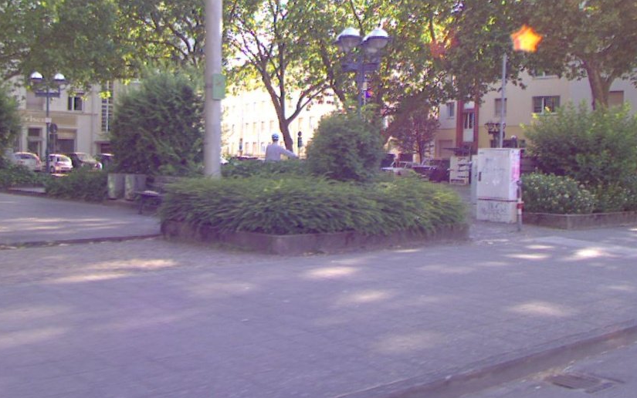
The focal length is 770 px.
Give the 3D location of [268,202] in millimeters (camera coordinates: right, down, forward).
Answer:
(-720, 44, 10725)

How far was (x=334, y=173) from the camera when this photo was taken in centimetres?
1383

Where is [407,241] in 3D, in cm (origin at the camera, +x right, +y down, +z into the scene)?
(139, 64, 1259)

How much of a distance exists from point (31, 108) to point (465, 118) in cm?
3742

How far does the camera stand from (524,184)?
57.0 ft

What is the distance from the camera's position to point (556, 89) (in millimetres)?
61764

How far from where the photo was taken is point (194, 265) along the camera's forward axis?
8.82 m

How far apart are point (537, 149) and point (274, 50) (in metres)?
47.6

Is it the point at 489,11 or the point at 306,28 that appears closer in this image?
the point at 489,11

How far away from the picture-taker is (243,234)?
436 inches

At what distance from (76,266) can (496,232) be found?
8368 mm

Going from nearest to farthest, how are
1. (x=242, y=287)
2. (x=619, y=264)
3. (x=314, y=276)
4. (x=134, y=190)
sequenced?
1. (x=242, y=287)
2. (x=314, y=276)
3. (x=619, y=264)
4. (x=134, y=190)

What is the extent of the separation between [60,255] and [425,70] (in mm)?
39033

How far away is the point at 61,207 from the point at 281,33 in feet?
130

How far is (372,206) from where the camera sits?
1204 cm

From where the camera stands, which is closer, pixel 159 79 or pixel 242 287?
pixel 242 287

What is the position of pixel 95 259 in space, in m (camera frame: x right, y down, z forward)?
(-2.70, 0.71, 9.03)

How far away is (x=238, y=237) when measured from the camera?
11197mm

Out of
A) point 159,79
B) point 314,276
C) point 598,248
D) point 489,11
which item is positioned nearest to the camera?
point 314,276

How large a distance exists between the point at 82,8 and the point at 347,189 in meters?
26.6

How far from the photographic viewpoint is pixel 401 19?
47702 millimetres

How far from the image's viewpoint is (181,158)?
18228mm

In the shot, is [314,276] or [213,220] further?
[213,220]
